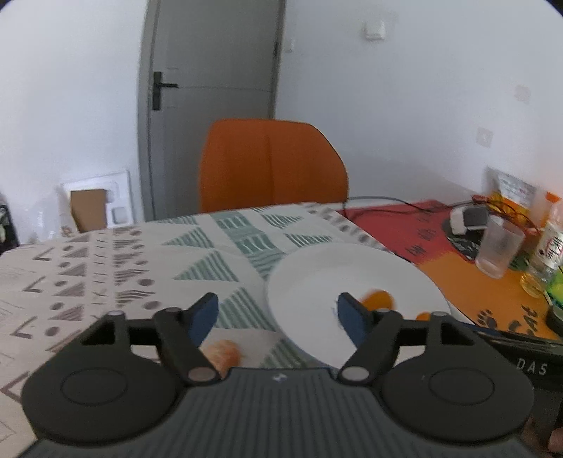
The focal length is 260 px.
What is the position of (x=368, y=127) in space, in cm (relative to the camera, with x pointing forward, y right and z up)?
(99.2, 37.5, 45.3)

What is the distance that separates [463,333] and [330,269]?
252 millimetres

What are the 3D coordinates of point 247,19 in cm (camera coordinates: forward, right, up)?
(123.1, -20.1, 136.1)

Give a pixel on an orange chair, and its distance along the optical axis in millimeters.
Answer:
(270, 165), 774 millimeters

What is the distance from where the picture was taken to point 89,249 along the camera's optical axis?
0.330 metres

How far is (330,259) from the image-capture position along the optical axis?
0.330 meters

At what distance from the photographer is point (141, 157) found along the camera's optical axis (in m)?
1.358

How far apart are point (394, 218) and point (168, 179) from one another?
4.497 feet

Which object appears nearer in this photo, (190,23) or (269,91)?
(190,23)

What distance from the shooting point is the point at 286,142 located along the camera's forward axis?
2.560ft

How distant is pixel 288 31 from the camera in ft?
4.319

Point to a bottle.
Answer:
[548, 243]

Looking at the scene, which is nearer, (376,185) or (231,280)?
(231,280)

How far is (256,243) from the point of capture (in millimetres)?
392

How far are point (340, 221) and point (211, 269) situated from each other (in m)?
0.257

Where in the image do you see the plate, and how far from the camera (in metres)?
(324, 271), 0.320 metres

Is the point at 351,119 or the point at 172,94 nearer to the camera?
the point at 351,119

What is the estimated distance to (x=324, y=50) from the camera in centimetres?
109.0

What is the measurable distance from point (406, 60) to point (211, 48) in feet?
3.675

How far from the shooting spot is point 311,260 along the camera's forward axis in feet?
1.051
